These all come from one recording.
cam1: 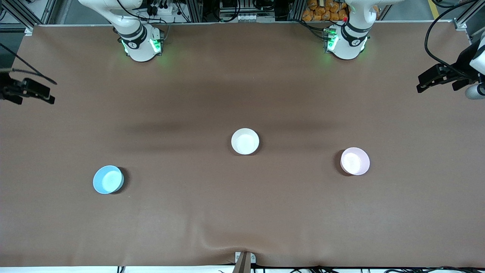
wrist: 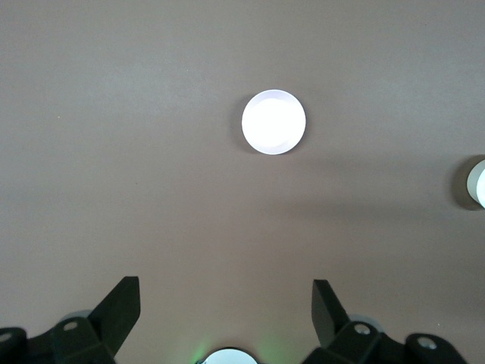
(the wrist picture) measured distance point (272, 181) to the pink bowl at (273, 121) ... 124 millimeters
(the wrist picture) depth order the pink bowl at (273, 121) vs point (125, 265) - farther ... Point (125, 265)
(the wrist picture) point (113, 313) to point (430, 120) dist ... 657 millimeters
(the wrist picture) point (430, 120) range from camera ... 584 millimeters
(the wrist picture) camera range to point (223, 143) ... 609 millimeters
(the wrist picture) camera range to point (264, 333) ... 699 millimeters
